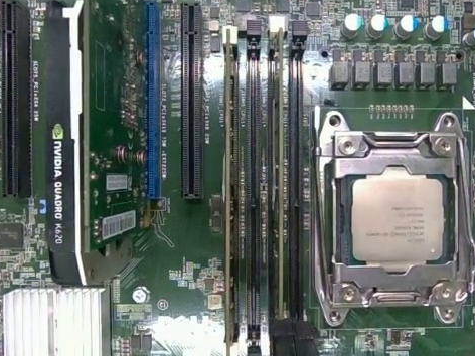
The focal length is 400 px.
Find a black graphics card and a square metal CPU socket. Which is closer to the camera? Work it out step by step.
Black graphics card: at (65, 190), depth ≈ 12.0 cm
Square metal CPU socket: at (393, 219), depth ≈ 18.6 cm
Depths: 12.0 < 18.6
Closer: black graphics card
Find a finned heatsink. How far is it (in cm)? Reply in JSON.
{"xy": [55, 335], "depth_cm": 17.9}
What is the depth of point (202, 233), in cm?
19.0
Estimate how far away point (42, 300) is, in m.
0.18
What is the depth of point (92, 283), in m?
0.13
